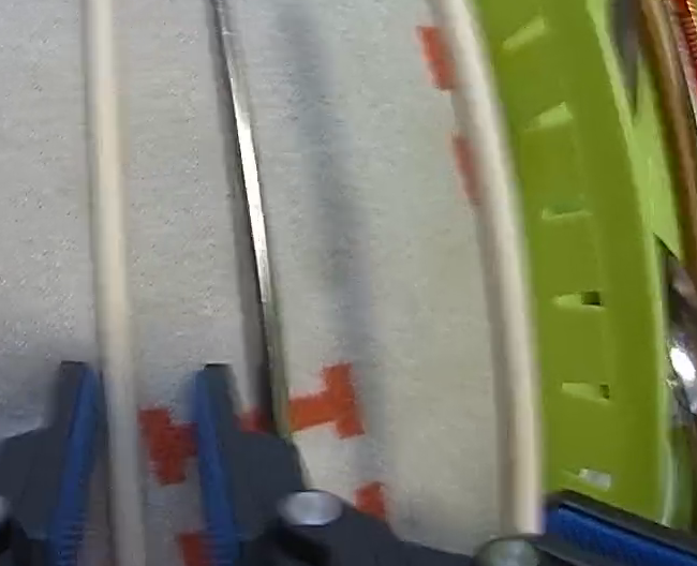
Query: What's nearer the camera in this picture, the spot at (344, 264) or the spot at (25, 494)?
Result: the spot at (25, 494)
Query: Please determine whether the spot at (661, 372) is closer to the camera than the spot at (446, 318). Write 1 for yes and 0 for no.
Result: 1
Query: Measure the straight-line distance from the spot at (446, 318) to the spot at (176, 5). Roughly is fine.
Result: 0.09 m
Query: If you stretched a string from the spot at (169, 219) straight to the spot at (25, 494), how long would it be? Roughly is fine.
Result: 0.06 m
Query: Estimate depth: the spot at (176, 5). Roughly is fine.
Result: 0.13 m
Query: What's the 3D distance the spot at (344, 264) to the spot at (661, 372)? Roughly is fine.
Result: 0.07 m
Query: If I'm looking through this camera, how far away is the spot at (169, 219)? Roughly is fine.
Result: 0.13 m
